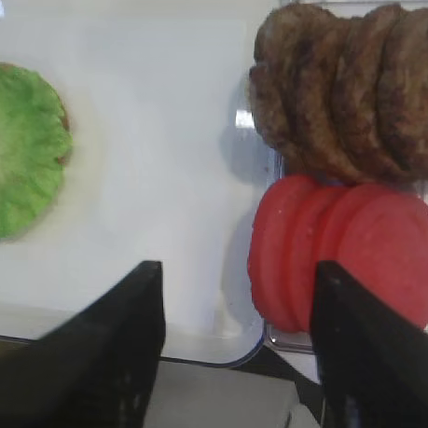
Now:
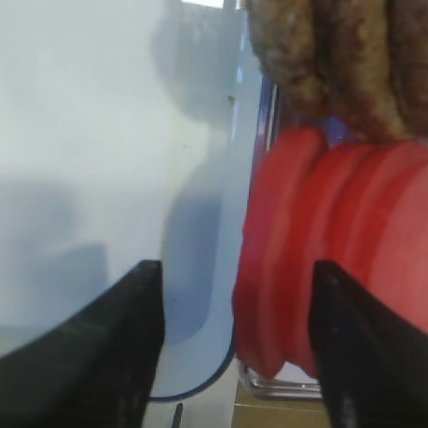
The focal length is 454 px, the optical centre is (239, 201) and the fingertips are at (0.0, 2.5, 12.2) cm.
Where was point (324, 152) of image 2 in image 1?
[314, 191]
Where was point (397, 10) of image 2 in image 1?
[333, 105]
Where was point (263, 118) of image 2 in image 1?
[276, 175]
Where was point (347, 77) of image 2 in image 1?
[306, 141]
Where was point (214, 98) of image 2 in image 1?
[255, 169]
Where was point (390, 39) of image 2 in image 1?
[332, 120]
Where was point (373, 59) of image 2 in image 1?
[319, 130]
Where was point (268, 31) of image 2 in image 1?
[260, 120]
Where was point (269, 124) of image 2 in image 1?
[279, 177]
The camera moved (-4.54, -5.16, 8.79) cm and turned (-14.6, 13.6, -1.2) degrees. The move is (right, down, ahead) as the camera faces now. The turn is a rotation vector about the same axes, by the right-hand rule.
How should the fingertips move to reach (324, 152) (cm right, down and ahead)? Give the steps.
In image 1: (314, 191)
Lens distortion: small
Corrected for the turn = (314, 191) rotated by (14.6, -13.6, 1.2) degrees = (207, 73)
Parallax in x = 207 - 324 = -117 px
Pixels from centre = 207 - 239 = -32 px
Depth = (focal length * move right - pixels from centre * move ahead) / parallax = (454 * (-4.54) - (-32) * 8.79) / (-117) = (-2061.16 - (-281.28)) / (-117) = -1779.88 / (-117) = 15.2 cm
Right of the camera = (x - centre x) * depth / focal length = (324 - 239) * 15.2 / 454 = 2.8 cm
Down from the camera = (y - centre y) * depth / focal length = (152 - 201) * 15.2 / 454 = -1.6 cm
Offset = (right, down, depth) - fingertips = (2.8, -1.6, 15.2) - (0.0, 2.5, 12.2) = (2.8, -4.1, 3.0) cm
If I closed now, would that point be between the fingertips? no
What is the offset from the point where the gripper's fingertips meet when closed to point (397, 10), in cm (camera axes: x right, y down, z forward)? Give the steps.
In image 1: (333, 105)
Lens distortion: small
Corrected for the turn = (333, 105) rotated by (14.6, -13.6, 1.2) degrees = (230, -21)
Parallax in x = 230 - 397 = -167 px
Pixels from centre = 230 - 239 = -9 px
Depth = (focal length * move right - pixels from centre * move ahead) / parallax = (454 * (-4.54) - (-9) * 8.79) / (-167) = (-2061.16 - (-79.11)) / (-167) = -1982.05 / (-167) = 11.9 cm
Right of the camera = (x - centre x) * depth / focal length = (397 - 239) * 11.9 / 454 = 4.1 cm
Down from the camera = (y - centre y) * depth / focal length = (10 - 201) * 11.9 / 454 = -5.0 cm
Offset = (right, down, depth) - fingertips = (4.1, -5.0, 11.9) - (0.0, 2.5, 12.2) = (4.1, -7.5, -0.3) cm
If I closed now, would that point be between the fingertips? no
